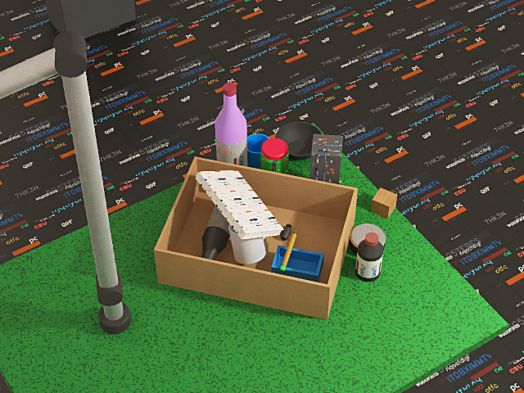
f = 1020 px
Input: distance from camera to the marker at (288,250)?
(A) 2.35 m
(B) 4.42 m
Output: (A) 2.35 m
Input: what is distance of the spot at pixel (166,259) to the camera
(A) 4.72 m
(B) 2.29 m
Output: (B) 2.29 m
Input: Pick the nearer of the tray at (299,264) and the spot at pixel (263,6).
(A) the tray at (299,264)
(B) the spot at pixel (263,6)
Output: (A) the tray at (299,264)
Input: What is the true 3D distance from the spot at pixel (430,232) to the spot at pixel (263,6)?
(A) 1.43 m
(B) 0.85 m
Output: (A) 1.43 m
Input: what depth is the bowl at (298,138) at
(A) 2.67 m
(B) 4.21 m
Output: (A) 2.67 m
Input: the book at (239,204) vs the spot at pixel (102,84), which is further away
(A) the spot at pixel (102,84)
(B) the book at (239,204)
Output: (A) the spot at pixel (102,84)
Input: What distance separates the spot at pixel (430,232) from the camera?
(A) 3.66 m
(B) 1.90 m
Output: (A) 3.66 m
